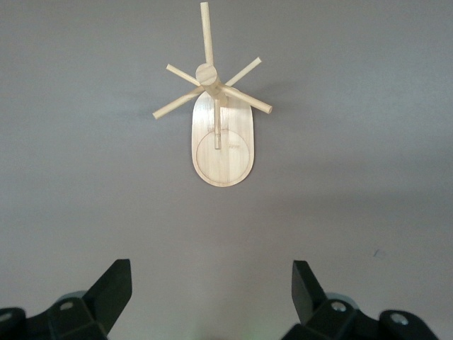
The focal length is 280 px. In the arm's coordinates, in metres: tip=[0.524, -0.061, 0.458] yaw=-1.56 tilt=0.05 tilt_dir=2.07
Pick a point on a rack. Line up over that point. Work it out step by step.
Rack: at (220, 142)
Going straight down, the gripper lands at: (232, 178)
Gap right in the picture ≈ -0.014 m
Gap up in the picture ≈ 0.080 m
Picture right, in the arm's axes = (cos(yaw), sin(yaw)) = (cos(-1.56), sin(-1.56)) = (0.011, -1.000)
Picture up, in the arm's axes = (-sin(yaw), cos(yaw)) = (1.000, 0.011)
Move = gap right × picture right + gap up × picture up = -0.014 × (0.011, -1.000) + 0.080 × (1.000, 0.011) = (0.080, 0.015) m
Target = tip + move = (0.524, -0.061) + (0.080, 0.015) = (0.604, -0.046) m
Distance to move = √(0.080² + 0.015²) = 0.081 m
Lined up before the move (within 0.02 m)? 0.081 ≥ 0.02, so no
